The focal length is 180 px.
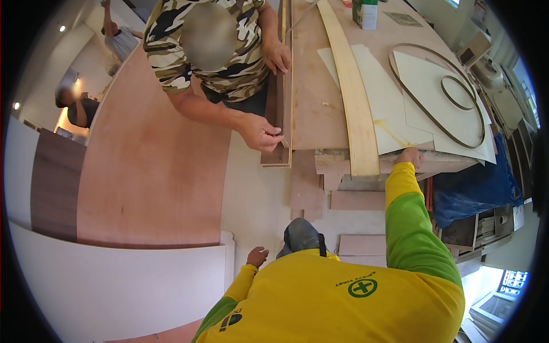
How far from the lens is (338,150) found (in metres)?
0.589

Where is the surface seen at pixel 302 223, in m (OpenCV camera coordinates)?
(0.123, 0.236, 0.797)

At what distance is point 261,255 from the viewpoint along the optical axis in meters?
0.673

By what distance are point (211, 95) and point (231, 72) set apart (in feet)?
0.788

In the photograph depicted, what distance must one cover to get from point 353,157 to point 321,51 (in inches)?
23.61

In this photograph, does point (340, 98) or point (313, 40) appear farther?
point (313, 40)

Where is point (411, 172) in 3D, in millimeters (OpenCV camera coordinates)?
(366, -2, 375)

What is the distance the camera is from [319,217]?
131.6 cm

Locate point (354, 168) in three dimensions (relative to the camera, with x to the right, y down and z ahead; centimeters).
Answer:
(24.8, -1.4, 51.9)

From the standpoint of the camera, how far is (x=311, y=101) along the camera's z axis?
2.121 feet

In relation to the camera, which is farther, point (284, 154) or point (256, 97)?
point (256, 97)

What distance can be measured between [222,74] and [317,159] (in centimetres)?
47.0

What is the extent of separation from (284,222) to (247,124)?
1.084 metres

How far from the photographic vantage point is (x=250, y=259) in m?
0.627

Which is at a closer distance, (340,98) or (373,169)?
(373,169)

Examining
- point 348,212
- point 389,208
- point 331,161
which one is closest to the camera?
point 389,208

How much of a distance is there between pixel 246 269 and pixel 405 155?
0.681 meters

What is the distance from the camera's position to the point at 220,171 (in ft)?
5.322

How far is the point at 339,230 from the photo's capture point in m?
1.270

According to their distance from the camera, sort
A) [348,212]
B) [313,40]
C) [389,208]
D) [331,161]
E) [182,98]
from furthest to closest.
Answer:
[348,212]
[313,40]
[331,161]
[182,98]
[389,208]

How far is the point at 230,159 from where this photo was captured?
173.1 cm

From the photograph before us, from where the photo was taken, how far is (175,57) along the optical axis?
1.187 ft

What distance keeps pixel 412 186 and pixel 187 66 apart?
2.290 feet
